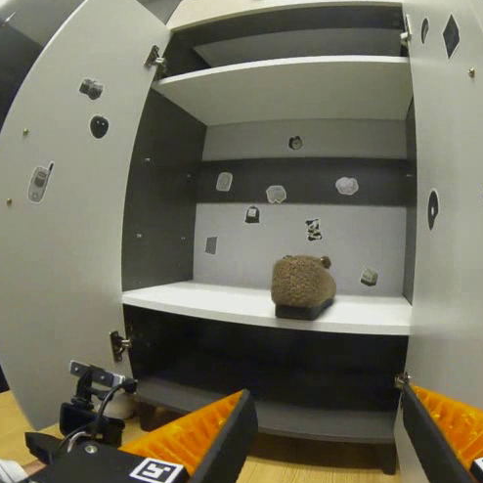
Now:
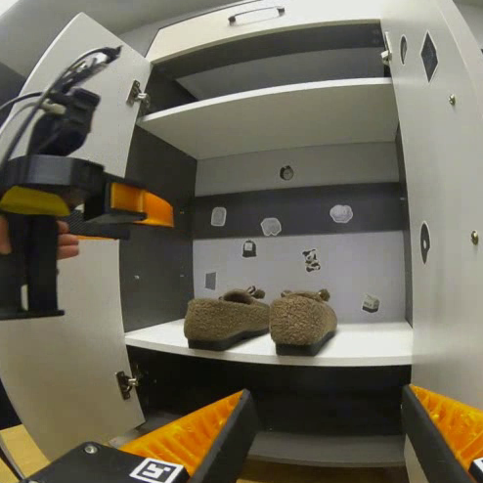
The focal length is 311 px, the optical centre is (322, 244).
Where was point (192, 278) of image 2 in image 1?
[193, 241]
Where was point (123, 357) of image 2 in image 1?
[119, 316]
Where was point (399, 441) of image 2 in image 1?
[389, 418]
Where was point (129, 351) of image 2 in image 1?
[125, 310]
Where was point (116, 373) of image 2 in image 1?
[110, 332]
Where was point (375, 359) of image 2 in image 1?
[374, 327]
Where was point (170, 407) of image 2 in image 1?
[162, 372]
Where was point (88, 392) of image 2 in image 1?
[79, 353]
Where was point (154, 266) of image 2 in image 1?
[156, 227]
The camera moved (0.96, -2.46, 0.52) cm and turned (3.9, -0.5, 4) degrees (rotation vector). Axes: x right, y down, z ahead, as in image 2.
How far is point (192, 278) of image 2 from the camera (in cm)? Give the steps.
Same point in image 1: (193, 241)
Lens distortion: too large to triangulate
Depth by eye: about 67.0 cm
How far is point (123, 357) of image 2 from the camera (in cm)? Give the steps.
Same point in image 1: (119, 316)
Lens distortion: too large to triangulate
Depth by eye: about 39.8 cm
